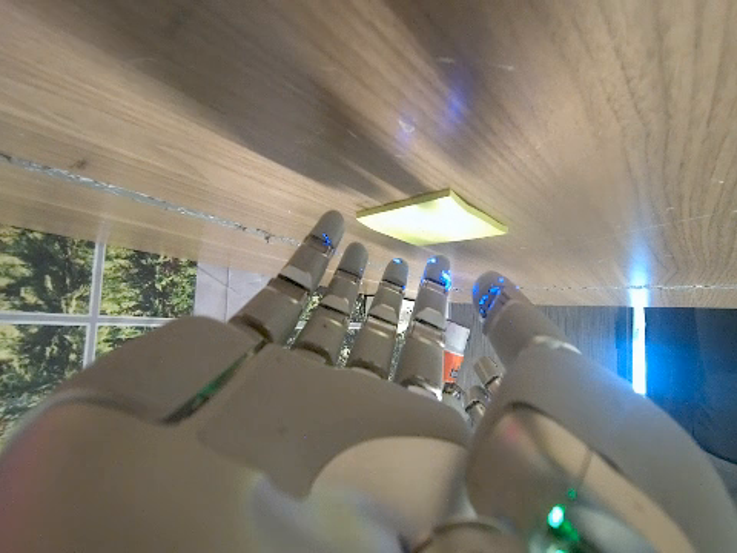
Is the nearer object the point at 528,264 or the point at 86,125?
the point at 86,125

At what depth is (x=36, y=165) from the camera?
0.224m

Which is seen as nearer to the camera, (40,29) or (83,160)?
(40,29)

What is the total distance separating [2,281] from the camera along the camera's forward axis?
0.396 m

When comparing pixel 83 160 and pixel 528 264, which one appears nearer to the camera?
pixel 83 160

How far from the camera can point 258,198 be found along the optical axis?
0.803ft

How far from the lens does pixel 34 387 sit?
40.7 cm

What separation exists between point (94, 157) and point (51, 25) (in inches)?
4.41

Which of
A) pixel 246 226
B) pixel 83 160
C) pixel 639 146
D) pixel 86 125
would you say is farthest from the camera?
pixel 246 226

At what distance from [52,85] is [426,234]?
21.5 centimetres

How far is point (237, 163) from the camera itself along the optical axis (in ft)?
0.629

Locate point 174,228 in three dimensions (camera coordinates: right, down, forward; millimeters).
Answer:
(-184, -42, 340)

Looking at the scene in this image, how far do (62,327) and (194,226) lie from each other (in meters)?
0.243

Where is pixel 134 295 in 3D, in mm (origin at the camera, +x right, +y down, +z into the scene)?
(-316, 25, 483)

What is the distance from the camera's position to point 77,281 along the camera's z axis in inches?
17.38

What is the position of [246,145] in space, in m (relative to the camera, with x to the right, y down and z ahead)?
(-0.057, -0.057, 0.169)

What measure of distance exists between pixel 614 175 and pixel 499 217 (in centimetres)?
7.7

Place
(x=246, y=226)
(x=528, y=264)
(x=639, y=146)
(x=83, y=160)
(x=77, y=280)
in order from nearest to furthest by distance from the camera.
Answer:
(x=639, y=146) → (x=83, y=160) → (x=246, y=226) → (x=528, y=264) → (x=77, y=280)

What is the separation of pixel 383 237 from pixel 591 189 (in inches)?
6.64

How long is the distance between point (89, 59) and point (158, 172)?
97mm

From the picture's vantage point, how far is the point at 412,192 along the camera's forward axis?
20.4 cm

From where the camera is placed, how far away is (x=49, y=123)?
171mm

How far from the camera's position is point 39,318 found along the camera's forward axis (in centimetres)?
41.5
